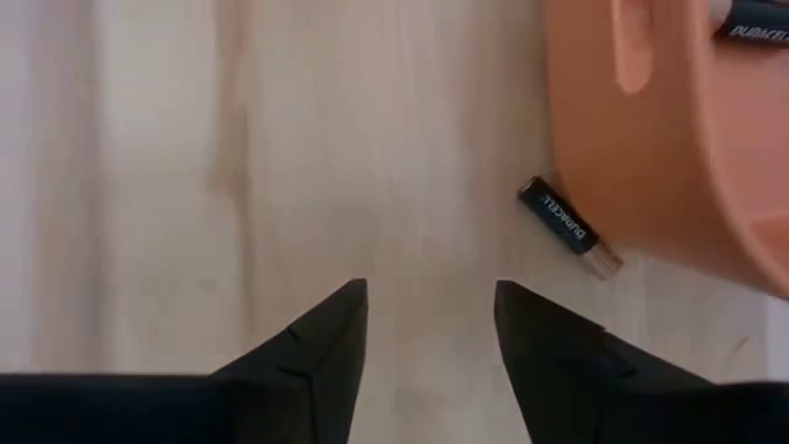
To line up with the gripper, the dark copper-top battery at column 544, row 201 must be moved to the left in this image.
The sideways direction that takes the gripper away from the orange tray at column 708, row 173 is left.
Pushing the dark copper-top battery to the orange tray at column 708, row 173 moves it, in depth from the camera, closer
